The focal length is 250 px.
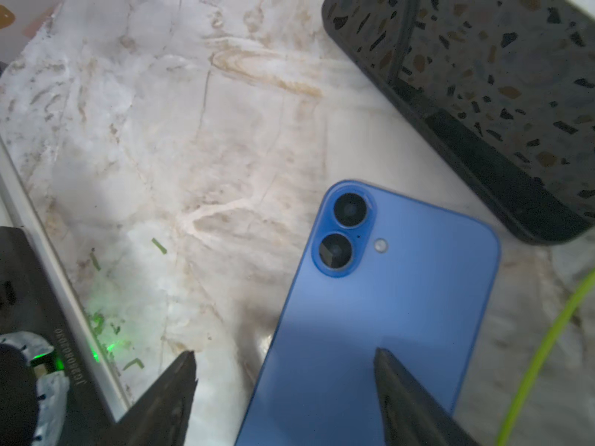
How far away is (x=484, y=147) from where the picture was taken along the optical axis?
10.5 centimetres

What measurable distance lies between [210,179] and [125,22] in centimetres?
14.0

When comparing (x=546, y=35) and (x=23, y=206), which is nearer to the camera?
(x=546, y=35)

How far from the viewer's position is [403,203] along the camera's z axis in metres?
0.107

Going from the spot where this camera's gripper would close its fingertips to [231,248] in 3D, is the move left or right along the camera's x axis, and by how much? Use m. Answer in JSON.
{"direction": "left", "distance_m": 0.030}

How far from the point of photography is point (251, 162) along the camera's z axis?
131mm

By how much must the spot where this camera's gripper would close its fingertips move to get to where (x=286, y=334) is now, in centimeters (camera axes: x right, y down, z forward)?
(-0.1, -0.5, 1.3)

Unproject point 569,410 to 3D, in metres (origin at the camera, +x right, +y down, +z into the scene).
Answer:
(0.094, 0.061, 0.092)

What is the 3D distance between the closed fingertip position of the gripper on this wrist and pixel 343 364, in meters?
0.024

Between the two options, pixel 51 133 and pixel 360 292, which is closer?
pixel 360 292

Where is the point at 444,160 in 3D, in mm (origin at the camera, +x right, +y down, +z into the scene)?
(64, -26, 113)

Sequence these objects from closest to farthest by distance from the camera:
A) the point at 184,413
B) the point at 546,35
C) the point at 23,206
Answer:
1. the point at 184,413
2. the point at 546,35
3. the point at 23,206

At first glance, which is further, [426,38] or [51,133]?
[51,133]

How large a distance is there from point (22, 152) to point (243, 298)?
20.4cm

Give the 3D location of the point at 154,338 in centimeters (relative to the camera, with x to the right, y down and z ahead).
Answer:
(-7.6, 5.7, 12.9)

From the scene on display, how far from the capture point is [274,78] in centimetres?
13.7

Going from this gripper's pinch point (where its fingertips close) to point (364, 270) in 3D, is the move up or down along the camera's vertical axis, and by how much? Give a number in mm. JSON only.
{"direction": "up", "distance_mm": 32}

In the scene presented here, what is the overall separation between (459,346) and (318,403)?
0.190ft

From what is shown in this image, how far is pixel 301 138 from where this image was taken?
12.8 cm

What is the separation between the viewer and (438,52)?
0.113m

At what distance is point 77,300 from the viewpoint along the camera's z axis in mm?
144

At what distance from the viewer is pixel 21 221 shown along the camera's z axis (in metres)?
0.164

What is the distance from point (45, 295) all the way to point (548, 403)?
0.244m

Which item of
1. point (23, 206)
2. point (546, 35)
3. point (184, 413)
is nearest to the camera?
point (184, 413)

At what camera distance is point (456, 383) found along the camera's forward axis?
9.3 cm

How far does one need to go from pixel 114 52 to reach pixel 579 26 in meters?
0.252
